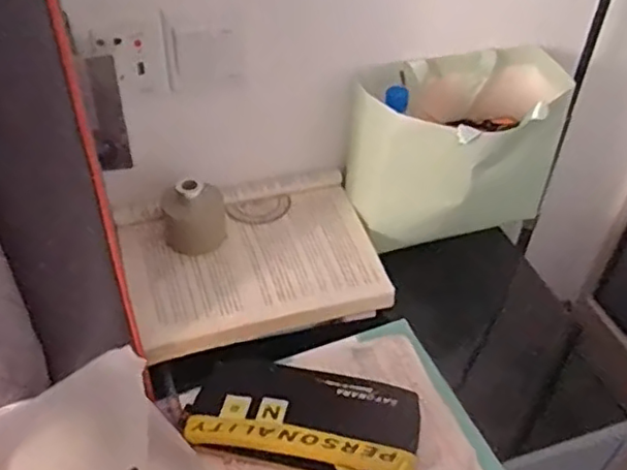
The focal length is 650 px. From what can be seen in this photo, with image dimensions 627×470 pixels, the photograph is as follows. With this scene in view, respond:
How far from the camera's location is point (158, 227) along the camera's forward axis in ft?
2.50

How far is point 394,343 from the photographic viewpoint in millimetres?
701

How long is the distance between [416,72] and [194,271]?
0.35m

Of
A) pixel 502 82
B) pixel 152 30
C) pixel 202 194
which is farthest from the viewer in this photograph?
pixel 502 82

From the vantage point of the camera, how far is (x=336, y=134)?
80.4 cm

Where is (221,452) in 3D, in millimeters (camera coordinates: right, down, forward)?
(-85, 203, 602)

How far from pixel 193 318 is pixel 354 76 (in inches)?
13.27

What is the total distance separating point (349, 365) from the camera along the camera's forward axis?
684 mm

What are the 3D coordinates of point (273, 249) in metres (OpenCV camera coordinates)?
(-0.047, 0.017, 0.758)

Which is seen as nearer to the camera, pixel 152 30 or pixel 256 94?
pixel 152 30

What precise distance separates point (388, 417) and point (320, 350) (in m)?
0.12

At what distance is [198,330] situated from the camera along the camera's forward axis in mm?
674

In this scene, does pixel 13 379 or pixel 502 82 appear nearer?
pixel 13 379

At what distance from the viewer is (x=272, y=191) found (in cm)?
80.9

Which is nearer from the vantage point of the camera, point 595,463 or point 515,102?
point 595,463

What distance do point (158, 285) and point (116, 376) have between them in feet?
0.65

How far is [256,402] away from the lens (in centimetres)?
62.1

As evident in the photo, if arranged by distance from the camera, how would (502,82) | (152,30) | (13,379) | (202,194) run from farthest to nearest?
(502,82) > (202,194) > (152,30) > (13,379)

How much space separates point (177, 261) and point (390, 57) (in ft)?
1.12

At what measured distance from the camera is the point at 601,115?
39.75 inches

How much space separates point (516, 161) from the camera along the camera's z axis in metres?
0.76

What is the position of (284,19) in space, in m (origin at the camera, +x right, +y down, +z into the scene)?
(-0.031, -0.234, 0.711)

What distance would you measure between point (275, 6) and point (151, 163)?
0.725 ft
